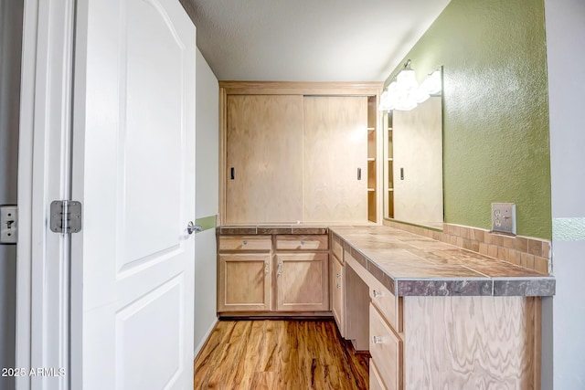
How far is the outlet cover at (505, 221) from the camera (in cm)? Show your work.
Opposite edges: (503, 202), (503, 234)
Actual size ~ 12.3 cm
Apparent size = 234 - 202 = 32 px
Focal length ~ 280 px
Distance from the camera = focal length * actual size / apparent size = 280 * 12.3 / 32 = 107.6 cm
